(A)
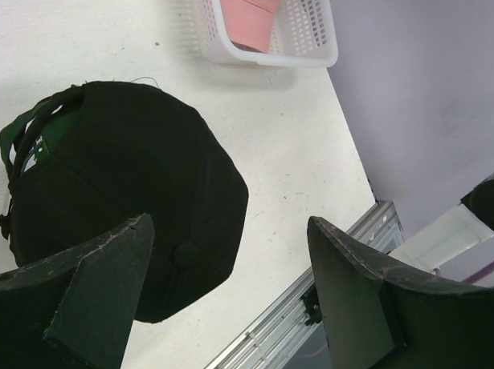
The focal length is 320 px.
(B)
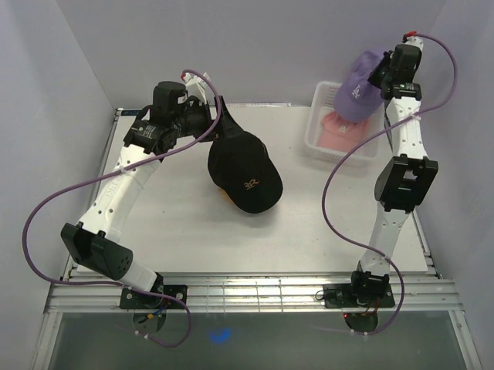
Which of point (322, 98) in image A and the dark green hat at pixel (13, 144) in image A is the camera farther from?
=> point (322, 98) in image A
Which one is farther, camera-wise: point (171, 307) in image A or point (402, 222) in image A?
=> point (402, 222) in image A
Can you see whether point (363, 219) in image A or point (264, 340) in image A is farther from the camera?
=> point (363, 219) in image A
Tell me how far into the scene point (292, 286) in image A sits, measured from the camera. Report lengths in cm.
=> 60.9 centimetres
